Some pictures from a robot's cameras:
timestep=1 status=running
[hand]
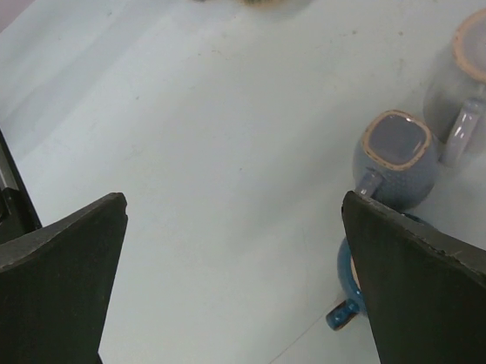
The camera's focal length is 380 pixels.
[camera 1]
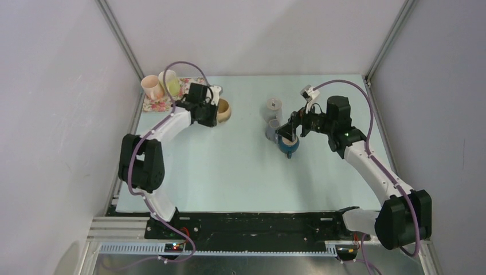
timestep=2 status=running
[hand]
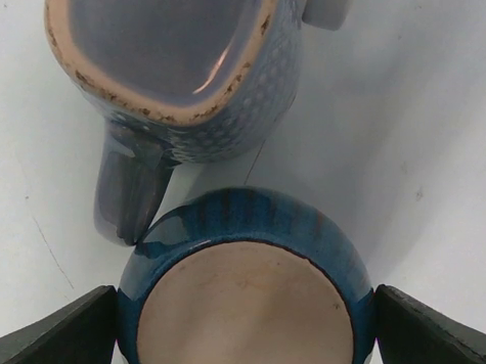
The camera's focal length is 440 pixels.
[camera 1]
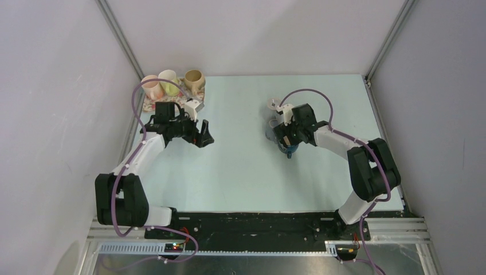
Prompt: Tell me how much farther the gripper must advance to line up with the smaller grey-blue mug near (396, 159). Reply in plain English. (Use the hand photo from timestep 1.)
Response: The axial distance from the jaws to the smaller grey-blue mug near (396, 159) is 8.2 centimeters.

